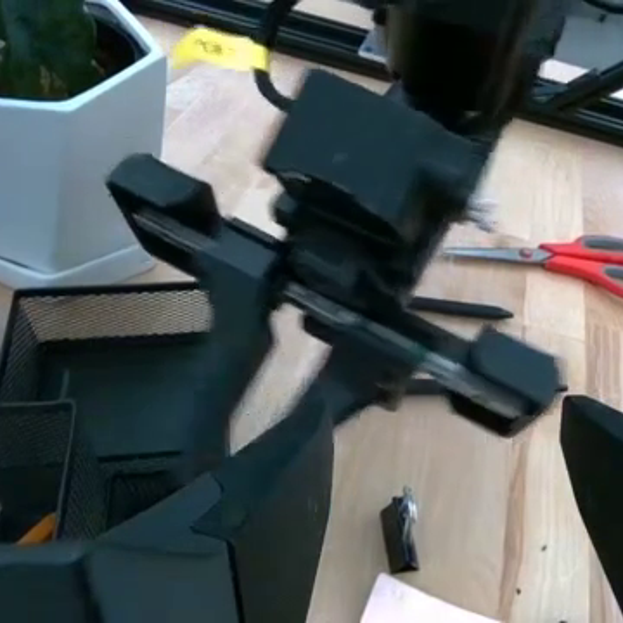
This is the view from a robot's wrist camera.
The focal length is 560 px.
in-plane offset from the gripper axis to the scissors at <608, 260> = 16.5 cm to the right / 5.7 cm down
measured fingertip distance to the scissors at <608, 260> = 38.9 cm
